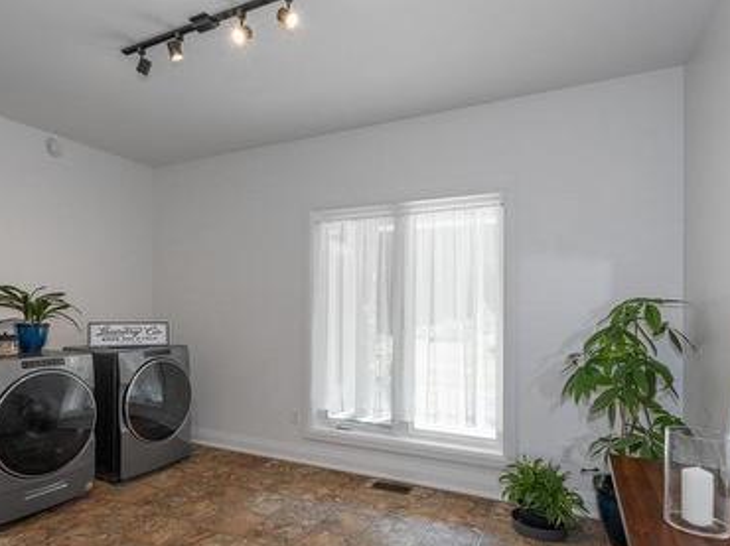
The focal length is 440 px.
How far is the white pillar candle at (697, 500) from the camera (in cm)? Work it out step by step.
Edges: (697, 466), (697, 526)
Real size: about 15.8 cm
Apparent size = 526 - 466 = 60 px
Depth = focal length * real size / apparent size = 440 * 15.8 / 60 = 115.9 cm
